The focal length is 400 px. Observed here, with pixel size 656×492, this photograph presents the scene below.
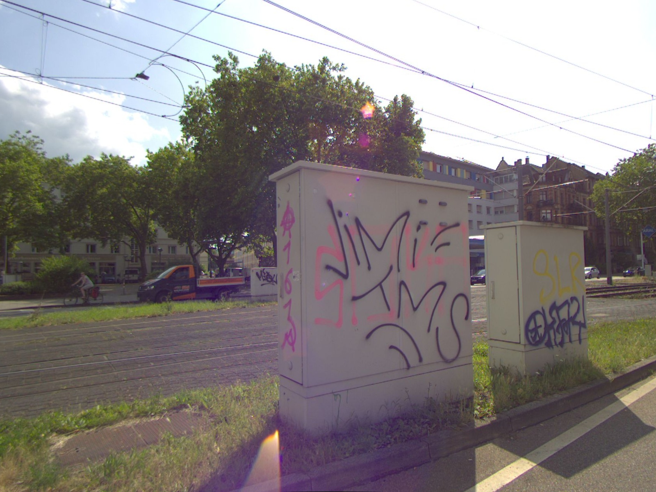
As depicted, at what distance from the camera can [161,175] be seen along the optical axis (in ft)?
174

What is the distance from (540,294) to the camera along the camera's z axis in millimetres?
4954

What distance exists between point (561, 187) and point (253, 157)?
215 ft

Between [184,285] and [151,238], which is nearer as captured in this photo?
[184,285]

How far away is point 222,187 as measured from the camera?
39.8 meters

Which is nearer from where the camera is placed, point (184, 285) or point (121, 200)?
point (184, 285)

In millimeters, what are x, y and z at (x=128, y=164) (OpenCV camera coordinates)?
(-26074, -10210, 53336)

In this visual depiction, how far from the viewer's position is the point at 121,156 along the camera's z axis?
53.2 meters

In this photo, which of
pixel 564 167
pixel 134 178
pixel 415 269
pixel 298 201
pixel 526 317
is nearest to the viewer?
pixel 298 201

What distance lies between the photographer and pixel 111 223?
60.6 metres

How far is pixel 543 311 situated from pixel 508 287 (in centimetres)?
60

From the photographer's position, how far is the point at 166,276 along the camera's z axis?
19400 millimetres

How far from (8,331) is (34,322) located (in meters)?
1.06

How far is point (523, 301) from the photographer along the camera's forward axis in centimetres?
476

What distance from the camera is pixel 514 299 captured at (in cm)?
477

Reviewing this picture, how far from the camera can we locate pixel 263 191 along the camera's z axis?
124ft

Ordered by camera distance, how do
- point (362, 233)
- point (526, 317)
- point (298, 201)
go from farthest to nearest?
point (526, 317)
point (362, 233)
point (298, 201)

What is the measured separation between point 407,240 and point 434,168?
214 ft

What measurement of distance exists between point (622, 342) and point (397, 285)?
4715 millimetres

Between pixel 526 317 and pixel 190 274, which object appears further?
pixel 190 274

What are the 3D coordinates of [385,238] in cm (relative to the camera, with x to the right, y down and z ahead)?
(52, -7, 365)

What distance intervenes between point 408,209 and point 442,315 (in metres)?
1.06

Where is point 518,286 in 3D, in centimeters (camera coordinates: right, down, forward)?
(226, 46, 473)
